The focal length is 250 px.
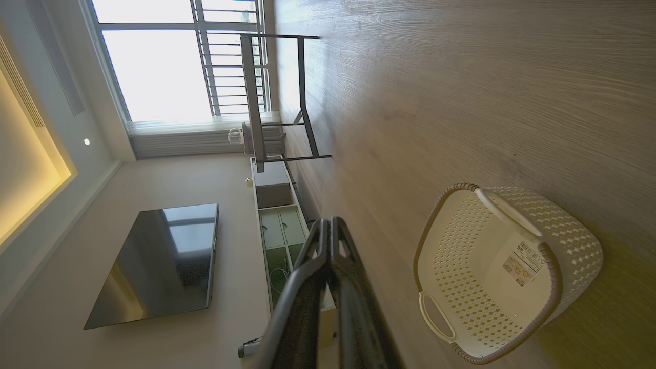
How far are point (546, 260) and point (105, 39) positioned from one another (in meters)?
4.311

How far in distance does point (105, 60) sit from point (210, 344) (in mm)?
3430

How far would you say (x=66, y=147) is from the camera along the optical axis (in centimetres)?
253.2

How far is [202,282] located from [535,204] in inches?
76.51

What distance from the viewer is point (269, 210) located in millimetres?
1996

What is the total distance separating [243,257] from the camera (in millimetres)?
2156

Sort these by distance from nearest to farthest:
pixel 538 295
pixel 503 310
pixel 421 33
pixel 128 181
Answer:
pixel 538 295, pixel 503 310, pixel 421 33, pixel 128 181

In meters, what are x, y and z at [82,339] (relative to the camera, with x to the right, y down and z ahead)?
(-1.502, 0.944, 1.500)

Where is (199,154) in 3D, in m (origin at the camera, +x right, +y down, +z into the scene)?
(-1.845, -0.460, 3.703)

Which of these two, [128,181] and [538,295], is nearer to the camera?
[538,295]

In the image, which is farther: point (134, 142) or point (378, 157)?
point (134, 142)

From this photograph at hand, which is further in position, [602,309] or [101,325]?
[101,325]

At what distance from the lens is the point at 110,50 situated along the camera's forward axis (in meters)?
2.980

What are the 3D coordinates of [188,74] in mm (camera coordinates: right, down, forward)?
(-1845, -1490, 3369)

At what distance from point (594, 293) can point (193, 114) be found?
4.186 meters

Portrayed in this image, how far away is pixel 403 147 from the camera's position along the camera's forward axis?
0.851 metres

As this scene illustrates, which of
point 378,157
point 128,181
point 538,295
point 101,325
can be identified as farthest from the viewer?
point 128,181

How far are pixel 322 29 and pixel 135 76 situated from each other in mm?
2974

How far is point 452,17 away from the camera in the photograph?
58.8 cm

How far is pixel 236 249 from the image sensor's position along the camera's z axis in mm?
2224

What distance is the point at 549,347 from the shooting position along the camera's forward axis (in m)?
0.444

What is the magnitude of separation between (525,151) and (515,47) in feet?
0.635

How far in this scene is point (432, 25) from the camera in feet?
2.155
